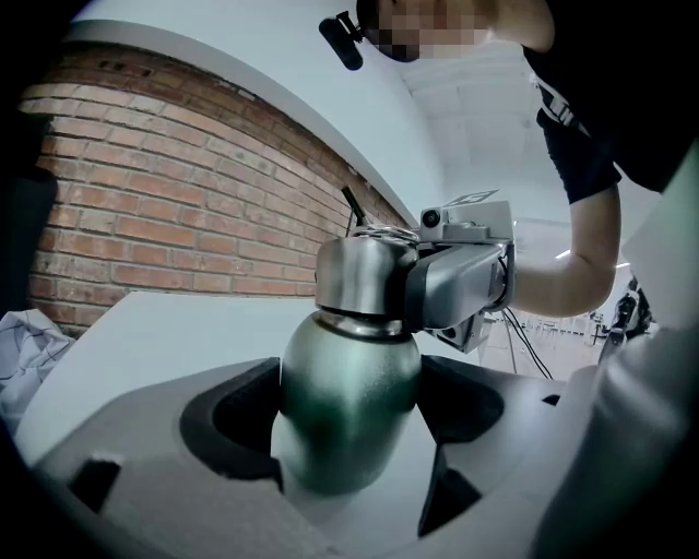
Any idea how far the green metal bottle at (x=346, y=407) is from the surface at (x=359, y=254) (meters)? A rough figure will do.
0.07m
Any idea how far the surface at (x=264, y=249) is from the surface at (x=447, y=223) (meters)? A rough figure will do.
0.55m
Any idea how far the surface at (x=271, y=271) is from the surface at (x=316, y=355) (meters)? A rough figure will do.
0.55m
how much deeper in the frame is the surface at (x=447, y=223) than the surface at (x=315, y=360)
Answer in meters. A rough figure will do.
0.05m
does the green metal bottle at (x=346, y=407) sit further than 0.04m away from the lens
Yes
